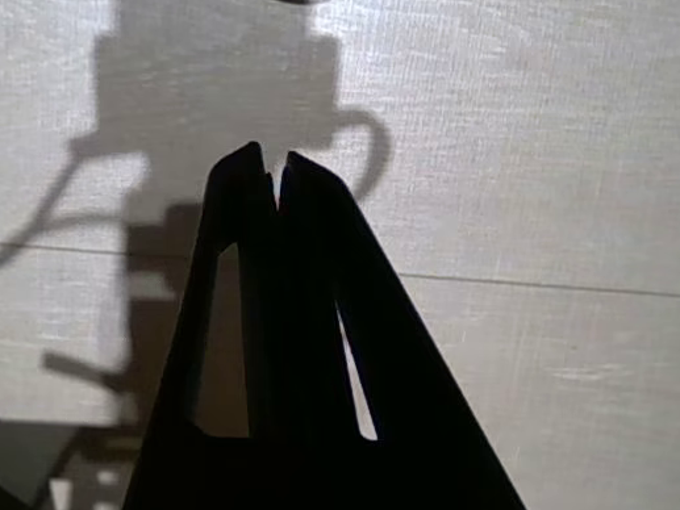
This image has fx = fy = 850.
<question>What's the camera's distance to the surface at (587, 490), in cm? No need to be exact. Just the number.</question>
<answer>56</answer>
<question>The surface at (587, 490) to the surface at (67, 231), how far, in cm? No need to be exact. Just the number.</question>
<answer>35</answer>
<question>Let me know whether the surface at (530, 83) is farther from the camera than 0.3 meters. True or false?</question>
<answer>true</answer>
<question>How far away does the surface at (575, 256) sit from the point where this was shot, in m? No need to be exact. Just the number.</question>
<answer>0.51</answer>
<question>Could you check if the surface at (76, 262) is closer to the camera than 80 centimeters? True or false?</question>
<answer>true</answer>
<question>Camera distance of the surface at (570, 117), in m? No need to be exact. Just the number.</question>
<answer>0.48</answer>
